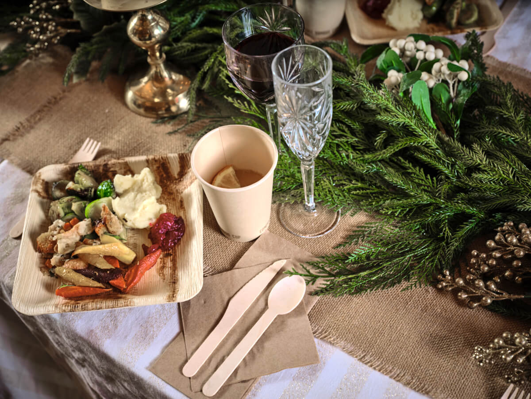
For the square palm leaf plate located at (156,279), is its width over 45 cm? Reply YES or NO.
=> NO
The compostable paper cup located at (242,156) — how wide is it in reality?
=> 7.2 cm
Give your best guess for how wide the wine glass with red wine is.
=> 7.5 cm
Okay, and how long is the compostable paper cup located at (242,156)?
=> 11.5 cm
